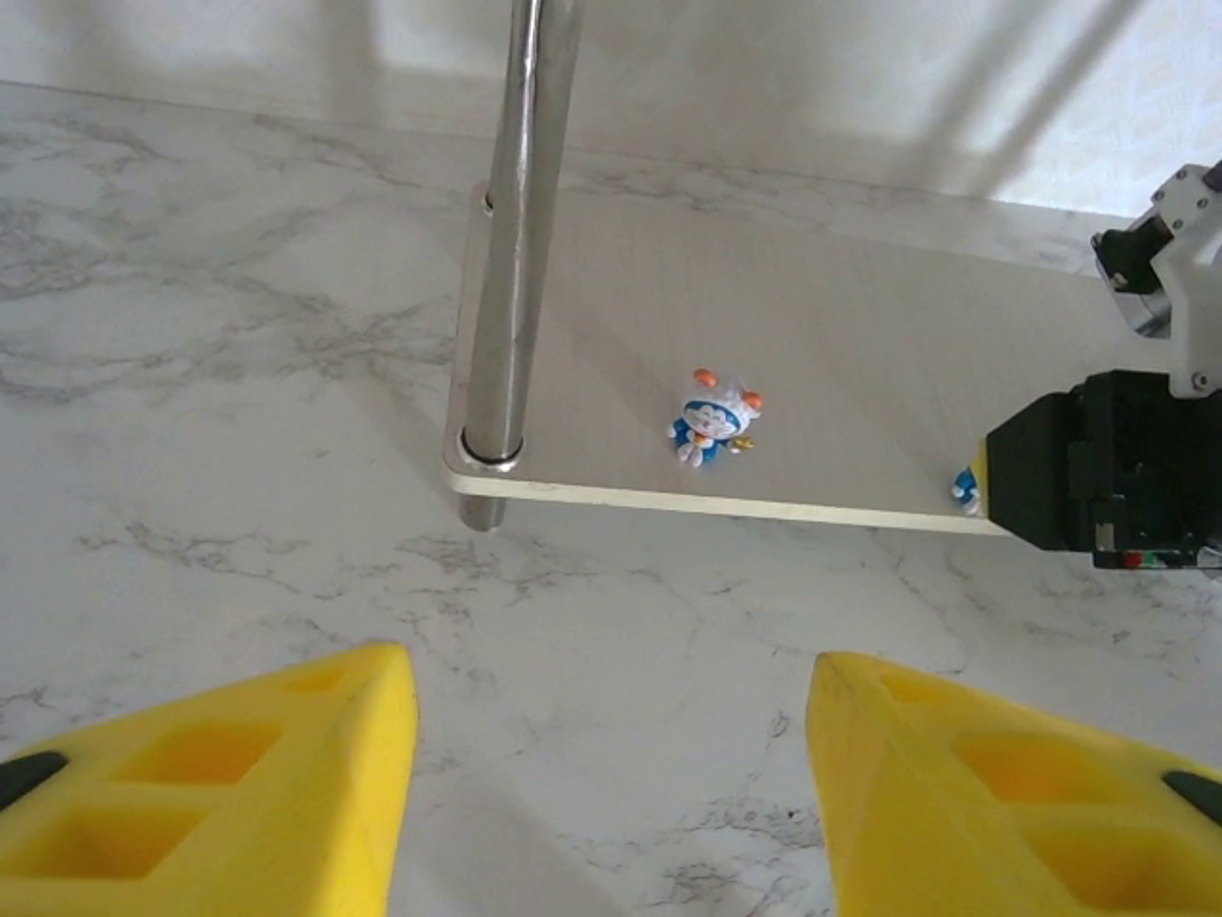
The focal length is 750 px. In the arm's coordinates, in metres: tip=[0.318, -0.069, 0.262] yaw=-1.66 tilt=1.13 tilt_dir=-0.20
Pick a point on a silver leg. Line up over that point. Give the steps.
Silver leg: pixel (531, 115)
Where the gripper would land: (478, 875)
Offset right in the picture ≈ -0.020 m (measured parallel to the ground, though from here the point appears right of the landing spot)
Offset up in the picture ≈ 0.158 m
Picture right, in the arm's axes = (cos(yaw), sin(yaw)) = (cos(-1.66), sin(-1.66)) = (-0.089, -0.996)
Picture up, in the arm's axes = (-sin(yaw), cos(yaw)) = (0.996, -0.089)
Move = offset right * picture right + offset up * picture up = -0.020 * (-0.089, -0.996) + 0.158 * (0.996, -0.089) = (0.159, 0.006) m
Goal = tip + move = (0.318, -0.069) + (0.159, 0.006) = (0.477, -0.063) m
Length of the move = sqrt(0.159^2 + 0.006^2) = 0.159 m
Lined up to begin with (within 0.02 m)? 0.159 >= 0.02, so no
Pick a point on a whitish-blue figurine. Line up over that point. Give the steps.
Whitish-blue figurine: pixel (718, 411)
Where the gripper would land: (478, 875)
Offset right in the picture ≈ 0.077 m
Offset up in the picture ≈ 0.171 m
Picture right, in the arm's axes = (cos(yaw), sin(yaw)) = (cos(-1.66), sin(-1.66)) = (-0.089, -0.996)
Picture up, in the arm's axes = (-sin(yaw), cos(yaw)) = (0.996, -0.089)
Move = offset right * picture right + offset up * picture up = 0.077 * (-0.089, -0.996) + 0.171 * (0.996, -0.089) = (0.163, -0.092) m
Goal = tip + move = (0.318, -0.069) + (0.163, -0.092) = (0.481, -0.161) m
Length of the move = sqrt(0.163^2 + (-0.092)^2) = 0.187 m
Lined up to begin with (within 0.02 m)? 0.187 >= 0.02, so no
